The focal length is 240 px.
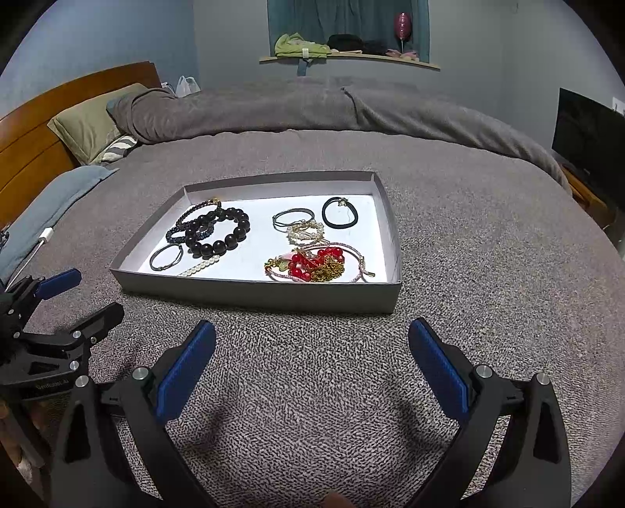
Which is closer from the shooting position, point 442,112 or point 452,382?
point 452,382

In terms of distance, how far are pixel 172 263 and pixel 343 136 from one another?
1.649ft

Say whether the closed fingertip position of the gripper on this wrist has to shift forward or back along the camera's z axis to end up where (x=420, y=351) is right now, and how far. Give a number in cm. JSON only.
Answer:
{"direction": "back", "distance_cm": 3.4}

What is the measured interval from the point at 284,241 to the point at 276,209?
71 millimetres

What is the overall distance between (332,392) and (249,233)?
0.20 m

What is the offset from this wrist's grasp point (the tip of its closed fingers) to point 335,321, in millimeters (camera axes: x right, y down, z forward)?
(18, 12, 48)

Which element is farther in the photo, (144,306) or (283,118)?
(283,118)

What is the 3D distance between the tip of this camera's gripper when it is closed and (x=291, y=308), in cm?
5.8

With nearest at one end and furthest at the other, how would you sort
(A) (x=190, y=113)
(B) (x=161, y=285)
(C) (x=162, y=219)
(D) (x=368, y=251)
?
(B) (x=161, y=285) < (D) (x=368, y=251) < (C) (x=162, y=219) < (A) (x=190, y=113)

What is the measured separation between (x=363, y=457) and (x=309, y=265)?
0.16 m

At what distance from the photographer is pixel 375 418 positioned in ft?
0.38

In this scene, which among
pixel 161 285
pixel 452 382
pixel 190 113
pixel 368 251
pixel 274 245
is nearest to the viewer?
pixel 452 382

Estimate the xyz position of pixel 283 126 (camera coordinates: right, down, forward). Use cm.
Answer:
(-8.0, -38.4, 63.3)

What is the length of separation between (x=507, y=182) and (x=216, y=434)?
1.956 feet

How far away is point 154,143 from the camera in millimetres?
763

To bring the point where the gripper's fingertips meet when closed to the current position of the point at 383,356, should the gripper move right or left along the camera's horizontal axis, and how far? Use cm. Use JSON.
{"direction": "right", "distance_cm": 4.9}

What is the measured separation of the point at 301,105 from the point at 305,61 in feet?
5.21

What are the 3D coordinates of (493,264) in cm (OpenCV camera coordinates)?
(19.5, 0.8, 20.3)

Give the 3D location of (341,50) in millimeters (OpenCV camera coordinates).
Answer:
(268, -1793, 1515)

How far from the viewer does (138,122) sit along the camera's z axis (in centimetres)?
73.2

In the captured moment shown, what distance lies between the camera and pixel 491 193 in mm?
323

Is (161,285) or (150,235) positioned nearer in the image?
(161,285)

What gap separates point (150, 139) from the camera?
0.76 m

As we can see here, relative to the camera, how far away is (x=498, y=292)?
17.5cm

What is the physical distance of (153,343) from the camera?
0.17 m

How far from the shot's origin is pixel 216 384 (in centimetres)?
14.1

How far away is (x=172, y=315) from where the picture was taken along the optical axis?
7.45 inches
